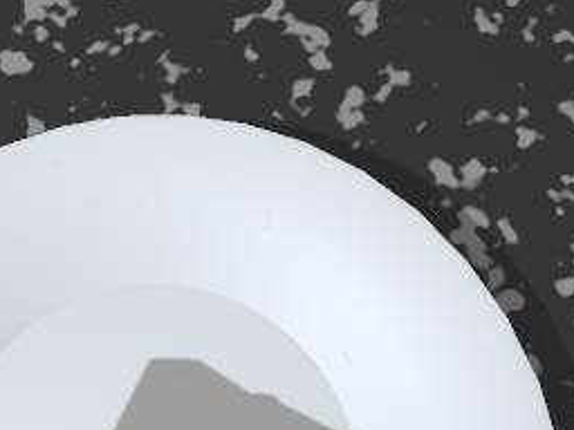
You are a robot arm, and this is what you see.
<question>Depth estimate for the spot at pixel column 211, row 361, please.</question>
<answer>around 164 millimetres</answer>
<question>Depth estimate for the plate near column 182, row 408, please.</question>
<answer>around 160 millimetres</answer>
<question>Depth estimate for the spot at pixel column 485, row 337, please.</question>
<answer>around 153 millimetres</answer>
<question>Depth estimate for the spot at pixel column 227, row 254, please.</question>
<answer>around 168 millimetres</answer>
